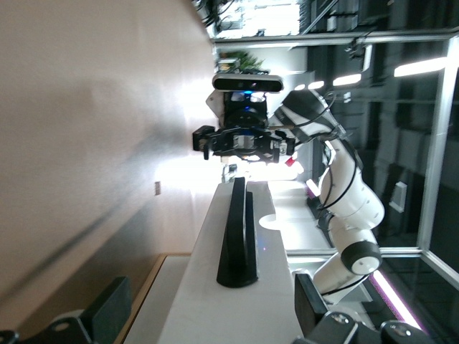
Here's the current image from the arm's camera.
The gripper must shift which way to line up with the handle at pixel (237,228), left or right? right
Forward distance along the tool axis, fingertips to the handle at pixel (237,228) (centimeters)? about 7.8 cm
